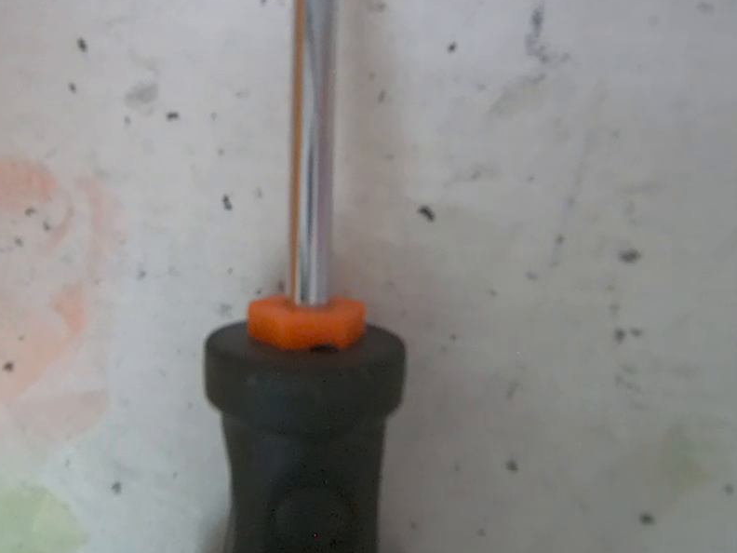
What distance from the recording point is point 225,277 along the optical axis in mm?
90

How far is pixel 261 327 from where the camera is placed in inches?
3.20

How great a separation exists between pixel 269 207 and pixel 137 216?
2.0 centimetres

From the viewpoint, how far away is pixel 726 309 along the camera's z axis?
0.305 ft

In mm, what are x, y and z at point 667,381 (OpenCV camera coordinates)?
(42, 14, 95)

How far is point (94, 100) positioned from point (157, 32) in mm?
13

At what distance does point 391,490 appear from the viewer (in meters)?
0.098

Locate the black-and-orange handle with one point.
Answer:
(301, 440)

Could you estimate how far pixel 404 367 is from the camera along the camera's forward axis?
8.3cm

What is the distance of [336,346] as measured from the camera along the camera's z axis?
8.1 cm

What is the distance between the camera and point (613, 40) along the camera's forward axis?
3.39 inches

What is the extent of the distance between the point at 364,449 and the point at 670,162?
0.179 ft

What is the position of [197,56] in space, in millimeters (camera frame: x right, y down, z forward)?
(-24, -29, 85)

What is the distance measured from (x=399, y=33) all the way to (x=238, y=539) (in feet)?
0.217

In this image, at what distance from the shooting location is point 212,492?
9.6 cm
